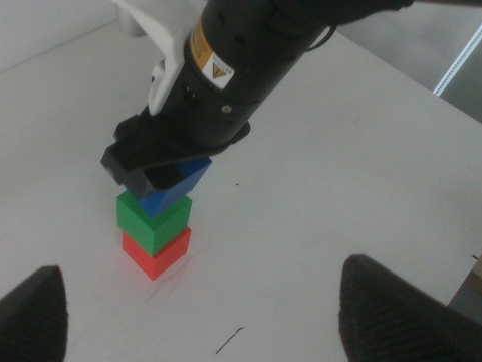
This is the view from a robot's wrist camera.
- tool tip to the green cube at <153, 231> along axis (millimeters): 259
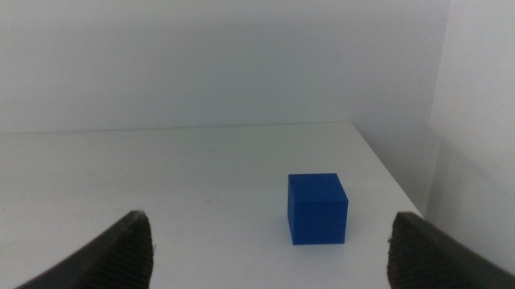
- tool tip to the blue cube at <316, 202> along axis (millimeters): 217
